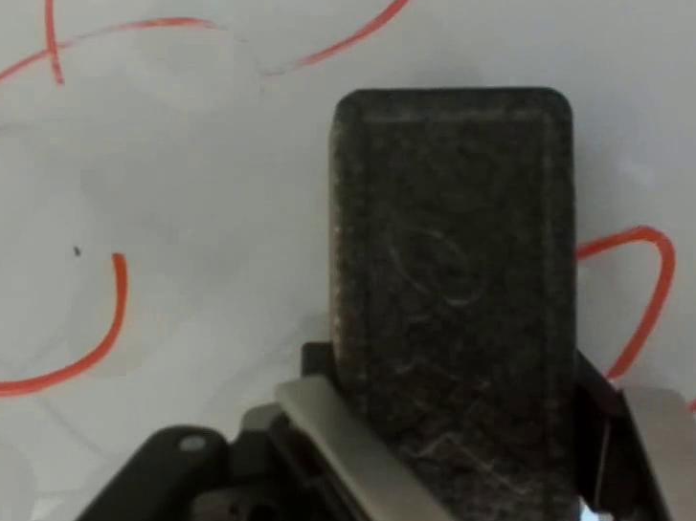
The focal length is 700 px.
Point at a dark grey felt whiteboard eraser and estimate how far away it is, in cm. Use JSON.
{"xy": [452, 157], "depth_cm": 14.1}
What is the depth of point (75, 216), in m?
0.197
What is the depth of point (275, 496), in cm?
11.5
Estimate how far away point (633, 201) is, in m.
0.174
